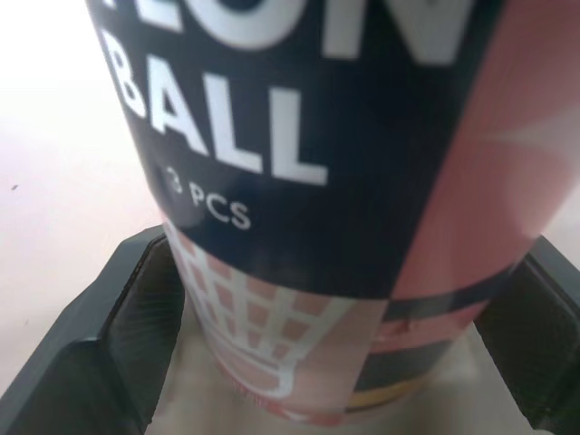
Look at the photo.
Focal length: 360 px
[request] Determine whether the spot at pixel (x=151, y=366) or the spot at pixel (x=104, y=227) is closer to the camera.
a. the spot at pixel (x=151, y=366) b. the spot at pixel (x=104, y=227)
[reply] a.
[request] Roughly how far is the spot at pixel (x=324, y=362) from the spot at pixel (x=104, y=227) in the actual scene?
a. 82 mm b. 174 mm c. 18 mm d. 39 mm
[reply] a.
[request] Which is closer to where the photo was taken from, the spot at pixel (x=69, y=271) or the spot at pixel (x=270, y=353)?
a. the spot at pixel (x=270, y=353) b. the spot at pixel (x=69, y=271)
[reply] a.
